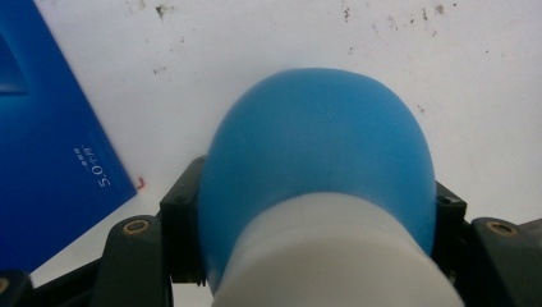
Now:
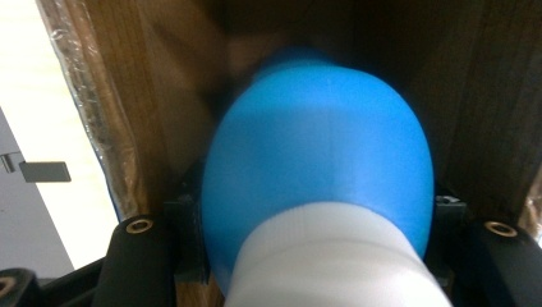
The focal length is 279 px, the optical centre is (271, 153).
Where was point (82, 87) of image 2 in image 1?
out of view
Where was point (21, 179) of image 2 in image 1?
out of view
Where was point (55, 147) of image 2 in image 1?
out of view
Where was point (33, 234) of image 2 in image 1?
out of view
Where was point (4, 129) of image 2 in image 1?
out of view
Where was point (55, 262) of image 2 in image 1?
out of view
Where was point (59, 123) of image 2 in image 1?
out of view
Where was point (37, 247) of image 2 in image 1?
out of view
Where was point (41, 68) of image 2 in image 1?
out of view
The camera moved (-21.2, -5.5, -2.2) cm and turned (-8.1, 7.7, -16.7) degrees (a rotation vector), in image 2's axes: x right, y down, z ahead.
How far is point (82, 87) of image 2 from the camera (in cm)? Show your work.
In image 1: out of view, so can't triangulate
Depth by eye ≈ 5.4 cm
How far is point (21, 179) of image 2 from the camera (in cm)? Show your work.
In image 1: out of view, so can't triangulate
Depth by eye ≈ 27.8 cm
